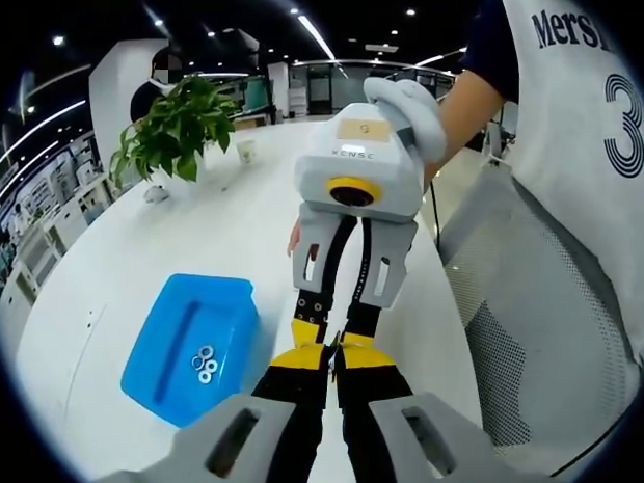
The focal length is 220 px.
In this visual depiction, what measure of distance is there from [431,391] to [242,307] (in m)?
0.208

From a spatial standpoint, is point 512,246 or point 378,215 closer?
point 378,215

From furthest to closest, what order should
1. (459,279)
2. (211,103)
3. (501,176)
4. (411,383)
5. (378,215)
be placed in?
(211,103)
(459,279)
(501,176)
(411,383)
(378,215)

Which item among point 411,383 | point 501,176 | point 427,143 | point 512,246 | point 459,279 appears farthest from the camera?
point 459,279

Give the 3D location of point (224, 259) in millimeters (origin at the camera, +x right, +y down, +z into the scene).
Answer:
(-158, 28, 330)

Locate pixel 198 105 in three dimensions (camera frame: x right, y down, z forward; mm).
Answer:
(-309, -338, 403)

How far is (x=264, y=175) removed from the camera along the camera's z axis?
1.991 feet

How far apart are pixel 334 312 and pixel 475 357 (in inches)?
7.73

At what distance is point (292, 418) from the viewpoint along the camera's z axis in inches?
1.88

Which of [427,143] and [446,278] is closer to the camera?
[427,143]

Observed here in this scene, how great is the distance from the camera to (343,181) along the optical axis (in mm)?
97

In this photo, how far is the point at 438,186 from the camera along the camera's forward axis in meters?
2.246

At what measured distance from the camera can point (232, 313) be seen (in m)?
0.246

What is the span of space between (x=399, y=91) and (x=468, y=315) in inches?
11.07

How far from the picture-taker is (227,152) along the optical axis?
908 millimetres

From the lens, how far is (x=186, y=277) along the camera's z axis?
0.230 metres

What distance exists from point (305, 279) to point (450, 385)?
0.184 metres

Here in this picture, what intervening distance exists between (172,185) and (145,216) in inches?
5.03

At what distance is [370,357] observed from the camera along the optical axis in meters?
0.088

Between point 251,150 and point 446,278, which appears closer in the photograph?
point 446,278

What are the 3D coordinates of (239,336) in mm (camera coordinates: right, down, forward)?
(-81, 91, 188)

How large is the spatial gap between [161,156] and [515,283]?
0.679 m

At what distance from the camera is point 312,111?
5.483 metres
